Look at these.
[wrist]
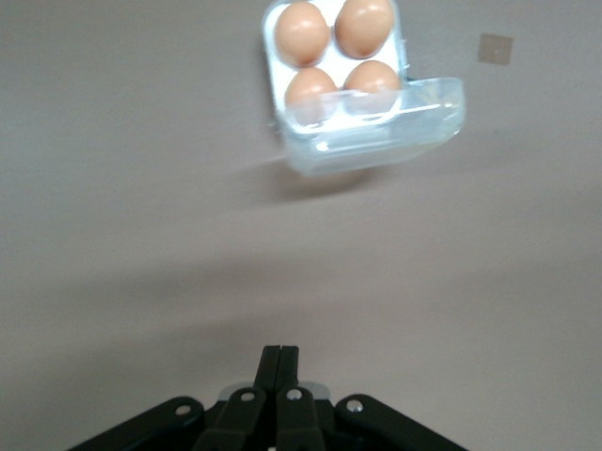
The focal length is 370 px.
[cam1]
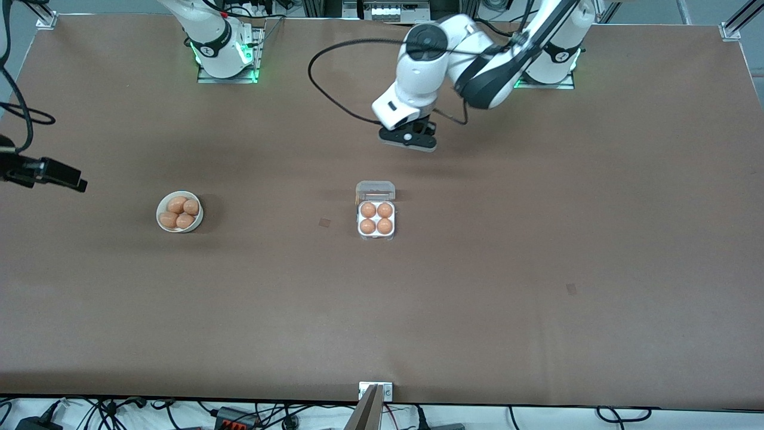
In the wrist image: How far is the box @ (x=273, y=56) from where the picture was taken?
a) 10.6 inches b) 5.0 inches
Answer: a
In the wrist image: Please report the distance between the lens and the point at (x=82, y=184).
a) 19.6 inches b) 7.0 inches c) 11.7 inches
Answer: c
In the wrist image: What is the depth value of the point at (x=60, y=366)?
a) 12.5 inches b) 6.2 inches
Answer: a
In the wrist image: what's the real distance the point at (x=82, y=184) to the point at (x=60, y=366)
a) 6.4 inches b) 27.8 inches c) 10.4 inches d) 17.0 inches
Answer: a
